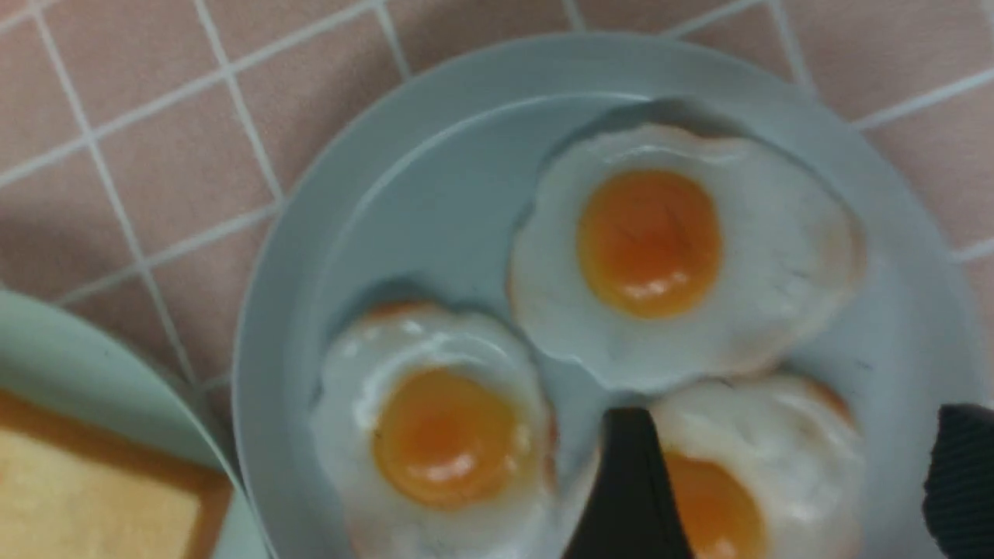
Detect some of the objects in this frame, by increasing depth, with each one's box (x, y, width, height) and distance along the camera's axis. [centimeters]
fried egg: [506, 125, 360, 266], 17.9 cm
fried egg: [650, 374, 215, 185], 18.2 cm
gray plate: [235, 34, 755, 525], 19.1 cm
fried egg: [310, 304, 245, 255], 19.1 cm
bread slice: [0, 391, 232, 168], 19.9 cm
light green plate: [0, 291, 268, 268], 21.4 cm

